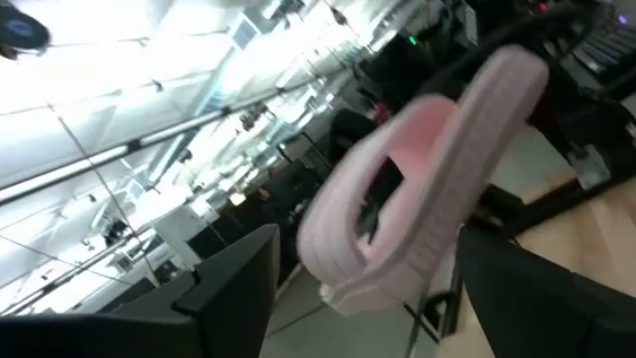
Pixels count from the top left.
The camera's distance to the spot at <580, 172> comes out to 62.3 cm.
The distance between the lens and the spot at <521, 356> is 7.5 cm.
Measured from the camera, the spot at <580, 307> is 5.9 cm away.
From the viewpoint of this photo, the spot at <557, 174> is 67.2 cm away.
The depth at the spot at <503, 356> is 8.1 cm.
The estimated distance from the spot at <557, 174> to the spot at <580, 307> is 74.2 cm.
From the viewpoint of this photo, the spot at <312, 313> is 346.0 cm away.
